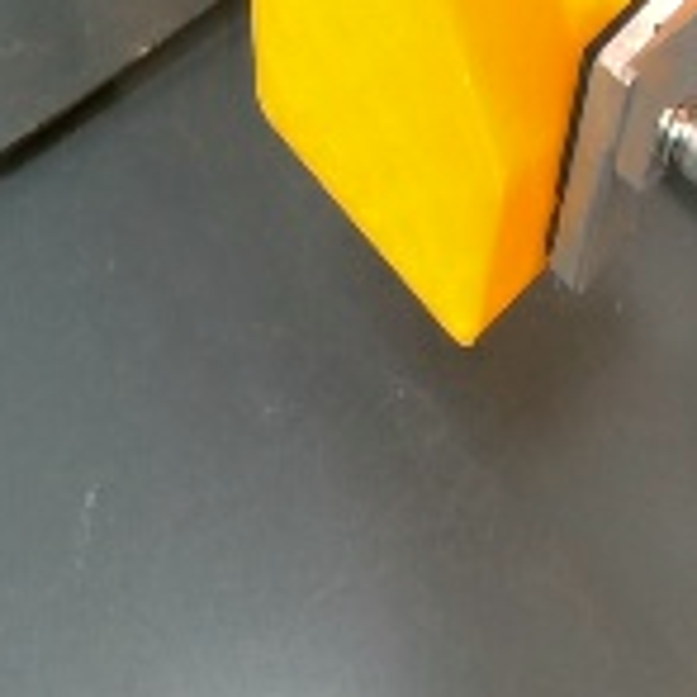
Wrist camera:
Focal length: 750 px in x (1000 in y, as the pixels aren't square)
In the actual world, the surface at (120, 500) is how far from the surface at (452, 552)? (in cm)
8.0 centimetres

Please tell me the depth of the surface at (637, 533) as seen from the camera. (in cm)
17.1 centimetres

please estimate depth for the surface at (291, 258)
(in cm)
21.0 centimetres

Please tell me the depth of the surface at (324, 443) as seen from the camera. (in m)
0.187 metres

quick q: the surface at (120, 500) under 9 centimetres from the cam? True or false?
false

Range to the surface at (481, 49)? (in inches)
4.4 inches

